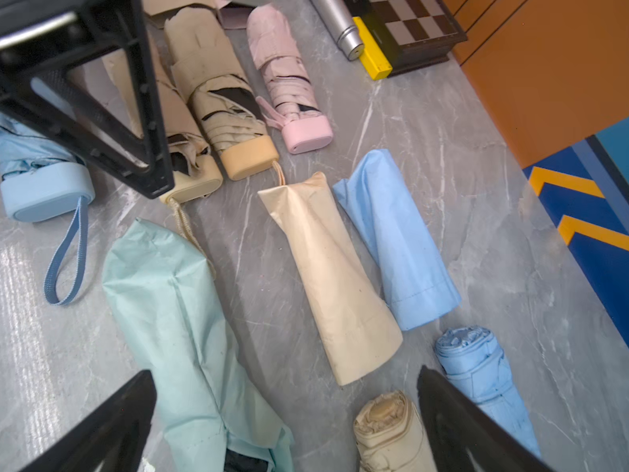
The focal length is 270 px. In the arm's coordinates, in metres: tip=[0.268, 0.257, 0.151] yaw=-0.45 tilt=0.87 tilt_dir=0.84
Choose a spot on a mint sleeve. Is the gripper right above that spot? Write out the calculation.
Mint sleeve: pixel (179, 322)
Spot straight below the gripper: (242, 363)
Error right in the picture ≈ -0.045 m
Error up in the picture ≈ 0.025 m
Picture right, in the arm's axes = (cos(yaw), sin(yaw)) = (cos(-0.45), sin(-0.45)) = (0.900, -0.435)
Picture up, in the arm's axes = (-sin(yaw), cos(yaw)) = (0.435, 0.900)
Move = error right * picture right + error up * picture up = -0.045 * (0.900, -0.435) + 0.025 * (0.435, 0.900) = (-0.030, 0.042) m
Target = tip + move = (0.268, 0.257) + (-0.030, 0.042) = (0.238, 0.299) m
Length of the move = sqrt((-0.030)^2 + 0.042^2) = 0.052 m
Lined up (within 0.02 m)? 0.052 >= 0.02, so no
